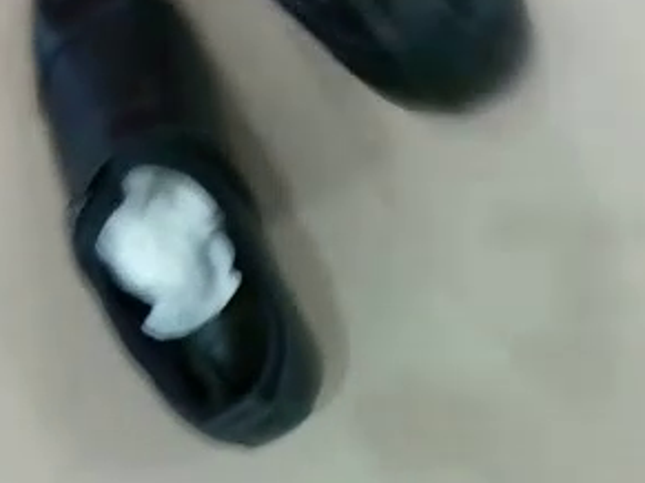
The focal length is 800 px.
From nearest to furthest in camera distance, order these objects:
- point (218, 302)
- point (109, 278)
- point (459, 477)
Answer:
point (109, 278) → point (218, 302) → point (459, 477)

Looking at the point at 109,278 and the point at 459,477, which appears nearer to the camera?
the point at 109,278

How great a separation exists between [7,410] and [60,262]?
84mm

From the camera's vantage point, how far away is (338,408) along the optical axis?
0.38 m

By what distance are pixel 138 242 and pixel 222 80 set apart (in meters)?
0.11

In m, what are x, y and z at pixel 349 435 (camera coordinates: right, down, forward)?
(0.012, 0.093, 0.380)

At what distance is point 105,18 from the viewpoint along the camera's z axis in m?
0.36

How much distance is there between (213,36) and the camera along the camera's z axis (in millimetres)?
403

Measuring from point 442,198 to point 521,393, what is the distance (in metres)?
0.10

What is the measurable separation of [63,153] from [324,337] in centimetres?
15.1

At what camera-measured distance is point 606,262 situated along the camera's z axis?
0.37 meters

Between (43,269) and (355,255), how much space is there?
16.3 cm

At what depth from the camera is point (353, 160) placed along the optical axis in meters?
0.39

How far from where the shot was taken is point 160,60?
350mm

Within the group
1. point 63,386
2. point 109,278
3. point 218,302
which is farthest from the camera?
point 63,386

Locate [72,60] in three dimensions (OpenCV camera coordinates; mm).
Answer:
(-118, -86, 360)

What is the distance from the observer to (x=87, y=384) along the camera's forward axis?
397mm

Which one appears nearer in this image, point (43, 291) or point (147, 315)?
point (147, 315)

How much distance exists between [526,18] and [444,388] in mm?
189

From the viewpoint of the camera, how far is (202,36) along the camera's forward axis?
40.4 cm

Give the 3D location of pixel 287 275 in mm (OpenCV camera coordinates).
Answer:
(-17, 16, 390)

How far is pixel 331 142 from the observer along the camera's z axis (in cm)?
39.2

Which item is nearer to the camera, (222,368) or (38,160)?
(222,368)
